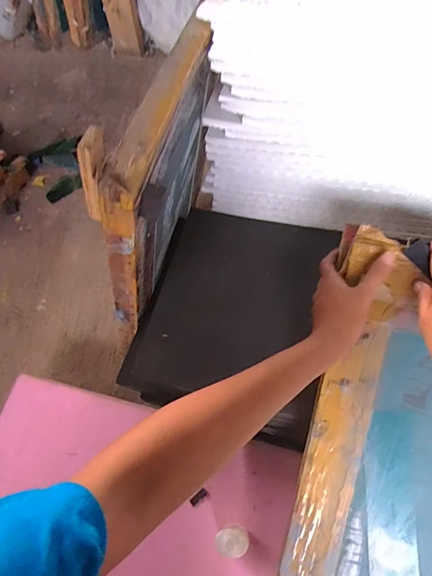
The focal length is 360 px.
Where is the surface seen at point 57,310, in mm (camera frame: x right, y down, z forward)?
(-328, 46, 756)

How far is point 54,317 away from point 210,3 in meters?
0.608

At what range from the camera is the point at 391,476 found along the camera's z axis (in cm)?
37.0

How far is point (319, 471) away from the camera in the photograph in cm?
38.5

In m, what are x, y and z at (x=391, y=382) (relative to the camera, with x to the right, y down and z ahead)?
(0.181, 0.098, 0.377)

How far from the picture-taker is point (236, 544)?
41.0 cm

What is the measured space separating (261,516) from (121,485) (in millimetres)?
354

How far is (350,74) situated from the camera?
1.300ft

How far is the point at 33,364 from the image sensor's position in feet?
2.299

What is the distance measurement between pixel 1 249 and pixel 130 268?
0.647 meters

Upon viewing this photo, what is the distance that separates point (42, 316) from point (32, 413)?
0.236 meters

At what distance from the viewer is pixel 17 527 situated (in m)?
0.186

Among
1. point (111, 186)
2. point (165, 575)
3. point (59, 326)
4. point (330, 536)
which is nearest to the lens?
point (111, 186)

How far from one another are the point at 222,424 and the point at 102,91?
1.271m

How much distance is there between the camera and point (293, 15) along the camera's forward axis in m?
0.355

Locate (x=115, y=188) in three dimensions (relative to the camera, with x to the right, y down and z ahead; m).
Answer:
(-0.079, -0.078, 0.287)

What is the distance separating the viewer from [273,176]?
1.724ft

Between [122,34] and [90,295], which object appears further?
[122,34]

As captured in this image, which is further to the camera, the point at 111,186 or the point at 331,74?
the point at 331,74

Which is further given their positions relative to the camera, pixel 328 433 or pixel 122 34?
pixel 122 34

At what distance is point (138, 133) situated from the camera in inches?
12.40

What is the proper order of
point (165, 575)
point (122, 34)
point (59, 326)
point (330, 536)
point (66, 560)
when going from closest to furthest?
point (66, 560) → point (330, 536) → point (165, 575) → point (59, 326) → point (122, 34)

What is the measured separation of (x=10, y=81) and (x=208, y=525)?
4.923ft
